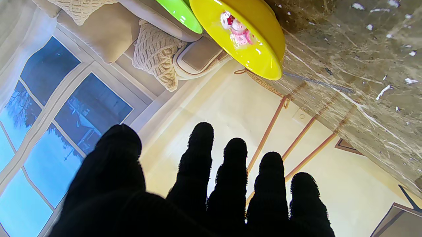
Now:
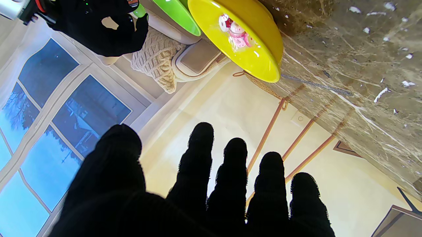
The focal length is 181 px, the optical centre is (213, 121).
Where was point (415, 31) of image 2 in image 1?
[419, 28]
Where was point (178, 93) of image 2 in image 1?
[179, 91]
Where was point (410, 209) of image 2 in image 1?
[411, 207]
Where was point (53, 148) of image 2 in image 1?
[55, 145]
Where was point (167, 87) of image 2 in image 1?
[169, 85]
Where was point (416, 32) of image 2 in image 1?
[419, 28]
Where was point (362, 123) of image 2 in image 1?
[364, 121]
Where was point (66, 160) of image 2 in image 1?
[69, 157]
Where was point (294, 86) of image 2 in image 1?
[296, 83]
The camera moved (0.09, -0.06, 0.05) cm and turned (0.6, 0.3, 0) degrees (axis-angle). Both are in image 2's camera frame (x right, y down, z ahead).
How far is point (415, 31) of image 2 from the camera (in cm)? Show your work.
In image 1: (419, 28)
Lens distortion: too large to triangulate
Depth by eye ≈ 11.1 cm
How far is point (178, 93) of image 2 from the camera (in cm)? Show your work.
In image 1: (179, 91)
Lens distortion: small
Corrected for the turn = (179, 91) rotated by (-0.6, -0.3, 0) degrees = (178, 93)
Parallax in x = 178 - 178 = 0 px, too small to triangulate
Depth by eye ≈ 59.0 cm
